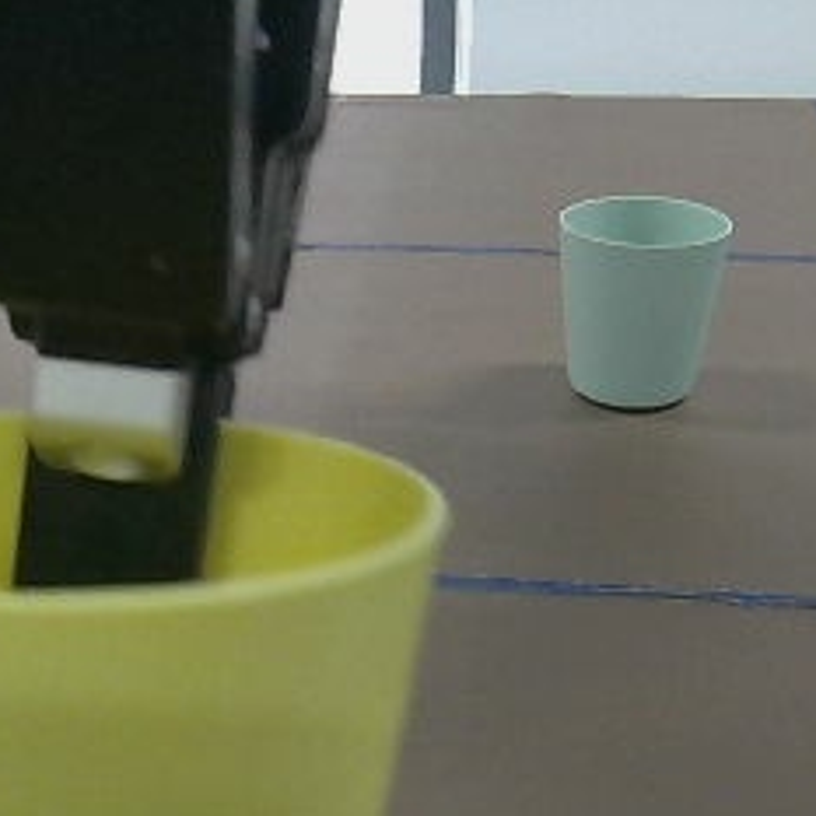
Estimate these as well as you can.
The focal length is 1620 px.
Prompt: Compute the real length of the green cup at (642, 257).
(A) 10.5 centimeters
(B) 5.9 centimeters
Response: A

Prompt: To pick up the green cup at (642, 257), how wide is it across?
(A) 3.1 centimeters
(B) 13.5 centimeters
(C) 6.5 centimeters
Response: C

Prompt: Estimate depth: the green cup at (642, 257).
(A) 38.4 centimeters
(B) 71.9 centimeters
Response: B

